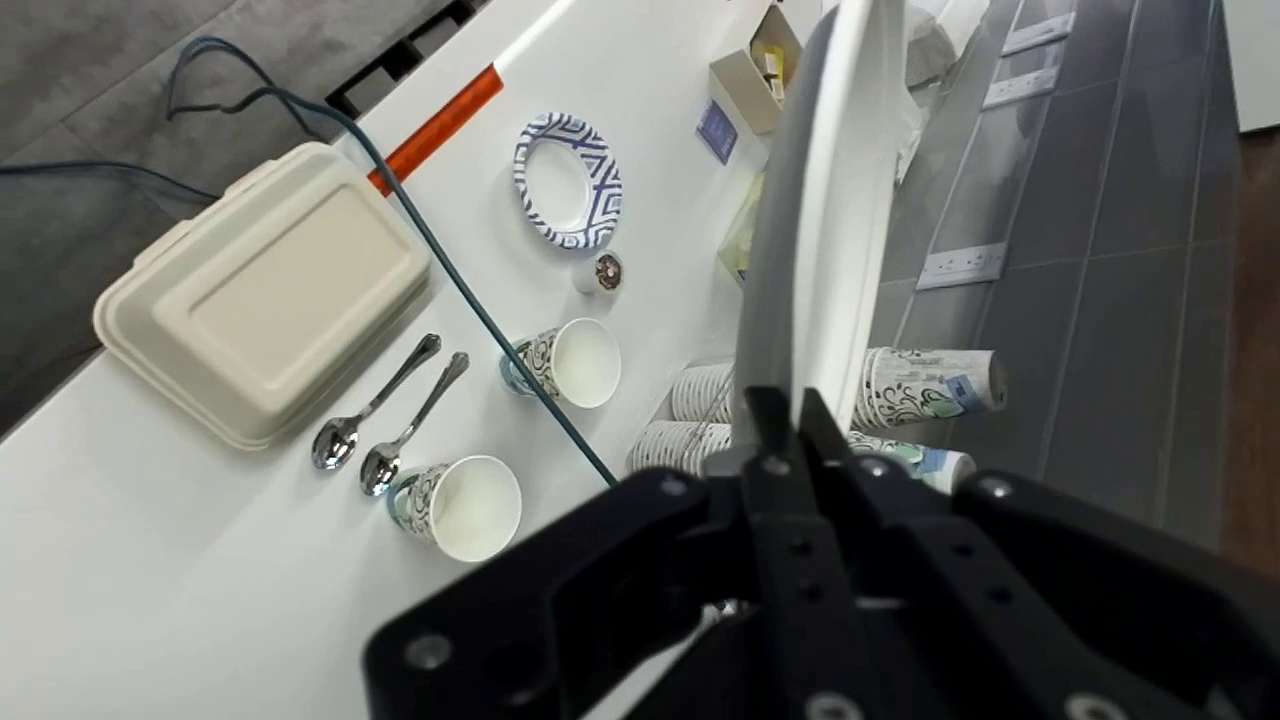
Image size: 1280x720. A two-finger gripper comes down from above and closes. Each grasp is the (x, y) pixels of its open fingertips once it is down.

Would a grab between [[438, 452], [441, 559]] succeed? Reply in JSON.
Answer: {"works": true}

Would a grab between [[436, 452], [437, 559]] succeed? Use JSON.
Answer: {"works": true}

